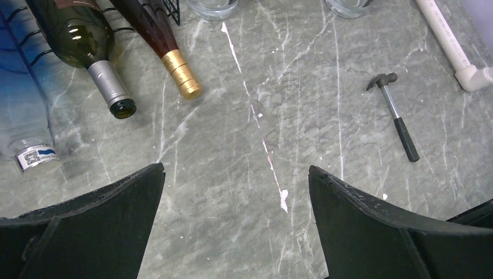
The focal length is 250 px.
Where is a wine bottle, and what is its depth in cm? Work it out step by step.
Position in the image: (72, 23)
Endpoints: (67, 63), (114, 38)
Size in pixels = √((114 − 67)² + (63 − 38)²) = 53 px
Physical size ≈ 6.2 cm
Distance = focal length × physical size ÷ size in pixels = 250 × 6.2 ÷ 53 = 29.2 cm
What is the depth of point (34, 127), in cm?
25.3
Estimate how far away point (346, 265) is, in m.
0.093
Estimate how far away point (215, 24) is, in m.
0.422
